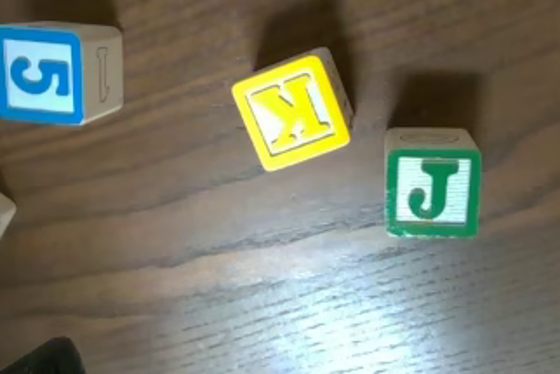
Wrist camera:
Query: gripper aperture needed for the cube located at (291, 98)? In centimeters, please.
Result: Around 3.3 centimeters.
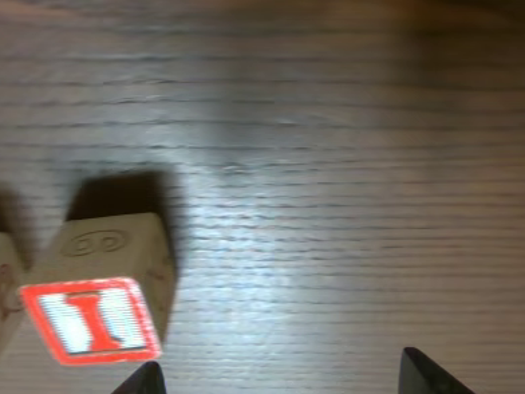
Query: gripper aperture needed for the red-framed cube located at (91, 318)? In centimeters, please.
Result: Around 3.0 centimeters.
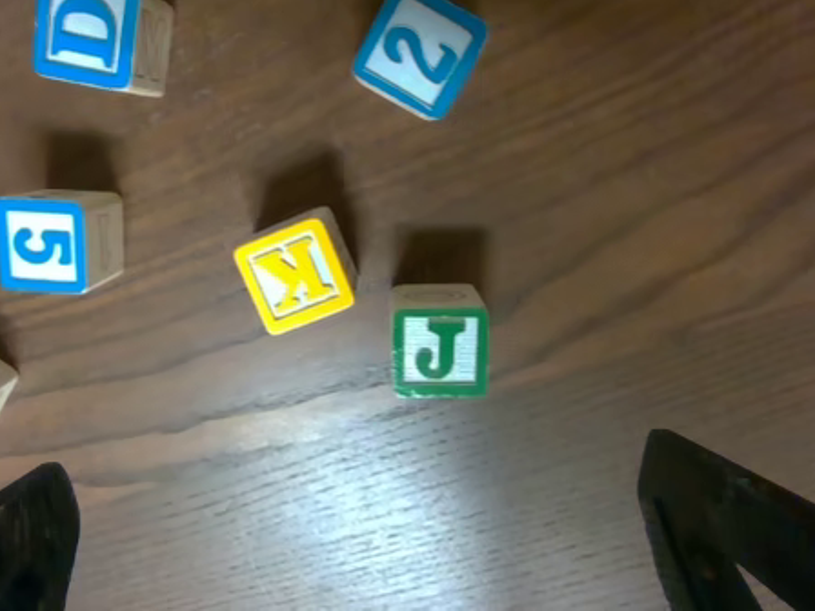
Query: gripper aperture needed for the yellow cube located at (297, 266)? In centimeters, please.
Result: Around 3.3 centimeters.
